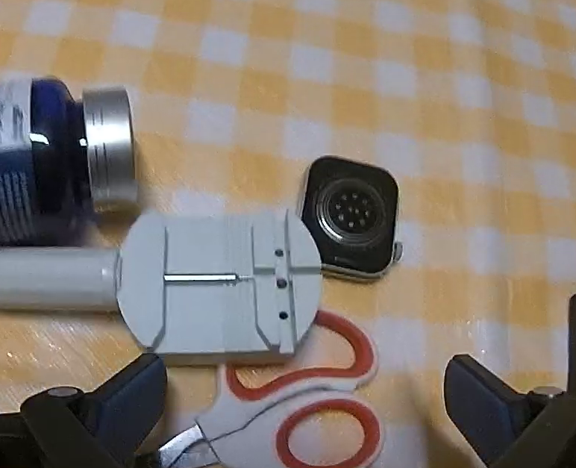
the spot at [140, 212] distance from viewpoint - 19.6 centimeters
farther target (the spot at [474, 72], the white orange-handled scissors located at [301, 418]) - the spot at [474, 72]
the spot at [80, 318] camera range - 17.6 centimeters
the spot at [348, 292] depth (from camera) - 20.4 centimeters
viewer distance to the spot at [331, 319] - 19.4 centimeters
